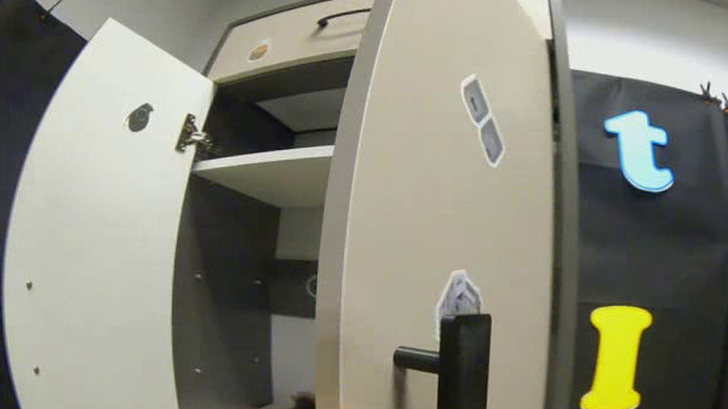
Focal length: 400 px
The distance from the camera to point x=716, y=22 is 89.4 cm.
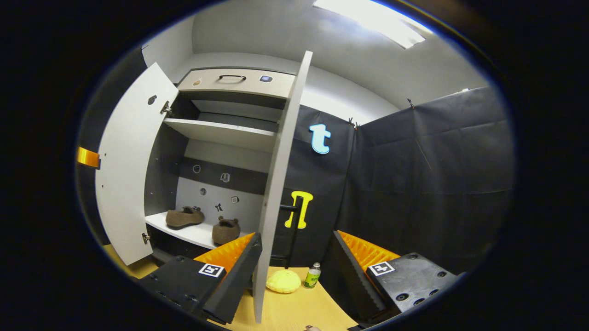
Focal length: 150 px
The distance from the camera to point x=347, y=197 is 106.0 cm.
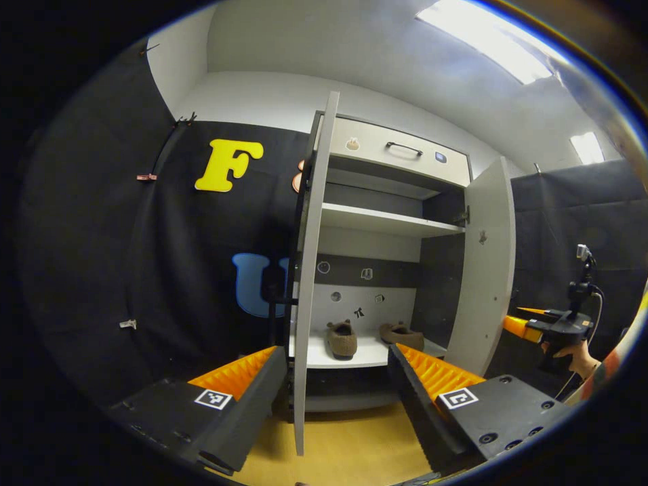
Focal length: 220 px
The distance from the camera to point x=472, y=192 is 53.7 cm.
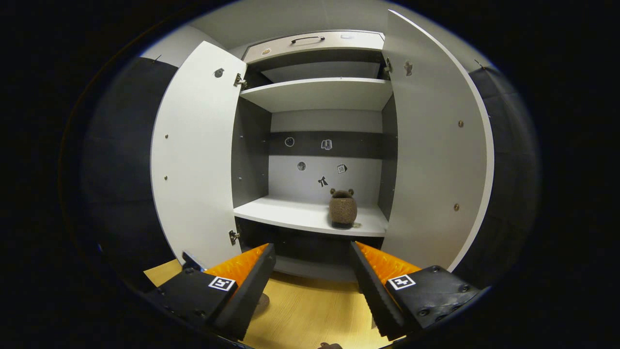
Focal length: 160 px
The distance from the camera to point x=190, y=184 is 28.4 cm.
